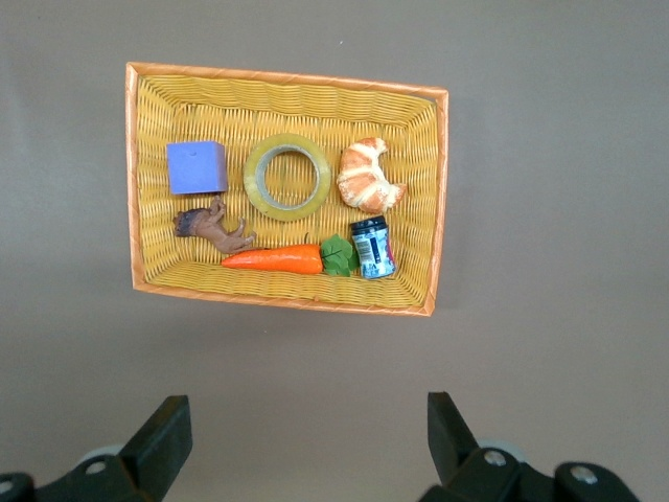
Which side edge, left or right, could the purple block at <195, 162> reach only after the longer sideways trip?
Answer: right
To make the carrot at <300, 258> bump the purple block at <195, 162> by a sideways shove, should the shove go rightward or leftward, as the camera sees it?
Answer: leftward
